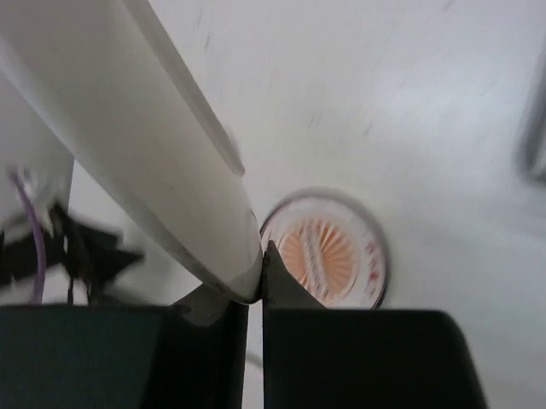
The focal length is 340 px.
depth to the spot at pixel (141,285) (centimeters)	61.3
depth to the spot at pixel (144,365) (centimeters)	3.1
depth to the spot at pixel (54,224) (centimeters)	41.5
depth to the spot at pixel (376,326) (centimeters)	3.2
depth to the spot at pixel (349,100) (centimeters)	39.9
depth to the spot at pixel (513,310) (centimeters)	31.5
